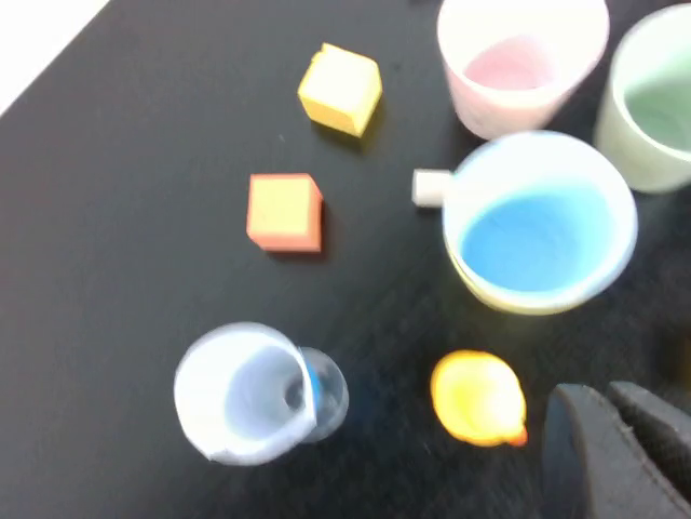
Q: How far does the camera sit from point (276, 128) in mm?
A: About 453 millimeters
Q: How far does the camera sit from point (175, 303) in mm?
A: About 427 millimeters
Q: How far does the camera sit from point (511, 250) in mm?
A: About 395 millimeters
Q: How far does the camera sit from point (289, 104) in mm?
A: About 456 millimeters
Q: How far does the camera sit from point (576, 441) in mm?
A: About 91 millimeters
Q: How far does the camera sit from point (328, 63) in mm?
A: About 407 millimeters
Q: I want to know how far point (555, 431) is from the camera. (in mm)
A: About 100 millimeters
